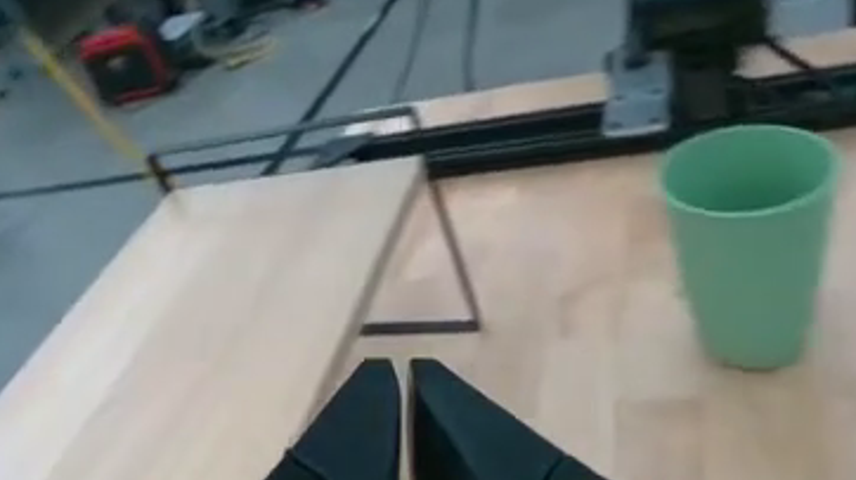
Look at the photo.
Quick sanity check: is the green cup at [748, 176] closer than 60 cm to the end effector tips?
Answer: yes
